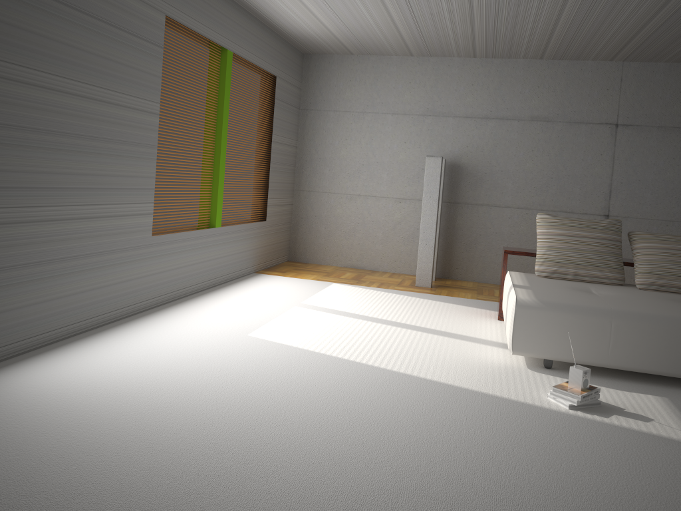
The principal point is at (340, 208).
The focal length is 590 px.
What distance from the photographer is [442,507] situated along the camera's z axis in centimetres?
238

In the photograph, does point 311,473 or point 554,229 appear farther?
point 554,229

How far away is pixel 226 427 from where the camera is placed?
2.96 meters

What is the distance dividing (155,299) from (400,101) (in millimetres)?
4710

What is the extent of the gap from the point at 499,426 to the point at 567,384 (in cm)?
77

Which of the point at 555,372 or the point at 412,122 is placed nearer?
the point at 555,372

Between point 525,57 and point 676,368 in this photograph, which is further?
point 525,57

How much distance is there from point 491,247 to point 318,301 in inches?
125

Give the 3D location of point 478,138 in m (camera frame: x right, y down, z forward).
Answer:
(1.94, -0.98, 8.27)

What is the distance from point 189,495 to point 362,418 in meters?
1.14

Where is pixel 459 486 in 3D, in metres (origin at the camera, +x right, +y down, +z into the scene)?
(0.52, 1.21, 2.56)

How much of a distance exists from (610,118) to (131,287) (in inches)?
251

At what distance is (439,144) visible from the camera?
839 centimetres

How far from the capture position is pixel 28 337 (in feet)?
12.6

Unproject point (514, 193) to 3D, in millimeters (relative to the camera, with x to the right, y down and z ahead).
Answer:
(2417, -201, 8171)

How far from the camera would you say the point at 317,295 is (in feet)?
21.3

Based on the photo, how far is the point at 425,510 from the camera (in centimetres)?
234

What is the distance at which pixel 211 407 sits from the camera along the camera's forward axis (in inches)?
126

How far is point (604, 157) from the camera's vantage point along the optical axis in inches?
310

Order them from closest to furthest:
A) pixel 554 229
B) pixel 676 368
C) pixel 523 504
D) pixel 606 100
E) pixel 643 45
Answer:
pixel 523 504 → pixel 676 368 → pixel 554 229 → pixel 643 45 → pixel 606 100

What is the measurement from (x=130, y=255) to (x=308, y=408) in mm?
2365

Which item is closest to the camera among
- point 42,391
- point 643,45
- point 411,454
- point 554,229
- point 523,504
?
point 523,504

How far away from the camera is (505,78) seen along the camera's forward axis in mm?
8157
